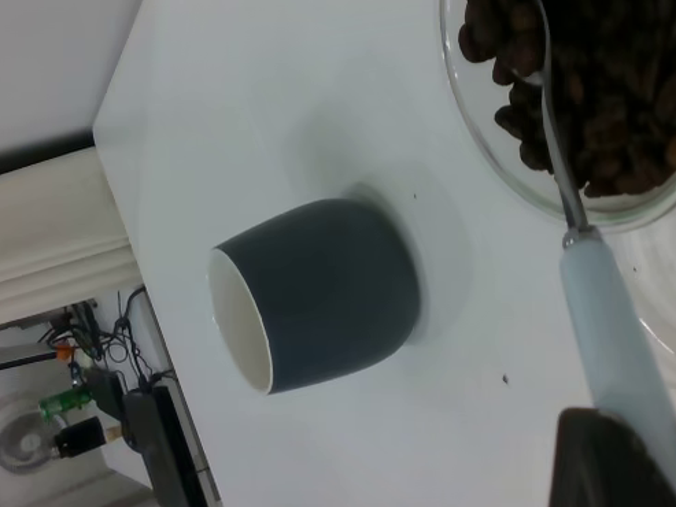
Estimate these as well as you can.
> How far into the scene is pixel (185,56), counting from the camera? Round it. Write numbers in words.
Twenty-five inches
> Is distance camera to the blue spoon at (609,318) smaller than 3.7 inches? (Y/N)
N
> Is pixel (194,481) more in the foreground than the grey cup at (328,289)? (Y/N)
N
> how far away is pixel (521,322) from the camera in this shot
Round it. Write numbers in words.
Fifteen inches
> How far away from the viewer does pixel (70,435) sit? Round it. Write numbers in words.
One hundred seven inches
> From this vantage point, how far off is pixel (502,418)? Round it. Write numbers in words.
Sixteen inches
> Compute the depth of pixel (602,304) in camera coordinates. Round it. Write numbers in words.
Six inches
